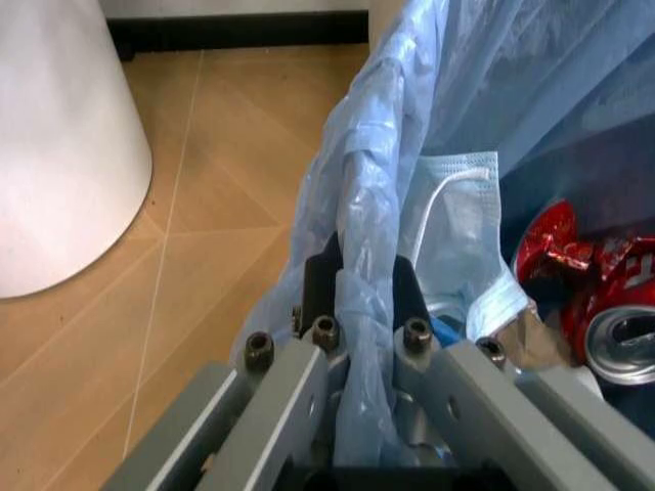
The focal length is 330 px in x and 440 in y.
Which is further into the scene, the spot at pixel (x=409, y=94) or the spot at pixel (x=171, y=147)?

It would be the spot at pixel (x=171, y=147).

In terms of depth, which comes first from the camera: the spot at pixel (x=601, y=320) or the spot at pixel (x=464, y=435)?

That would be the spot at pixel (x=464, y=435).

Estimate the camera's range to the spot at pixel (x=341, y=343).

9.3cm from the camera.

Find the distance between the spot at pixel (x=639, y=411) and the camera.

About 18.5cm from the camera.

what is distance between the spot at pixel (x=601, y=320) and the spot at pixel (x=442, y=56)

Around 13.8cm, point to point.

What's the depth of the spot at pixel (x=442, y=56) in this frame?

I'd say 15.9cm.

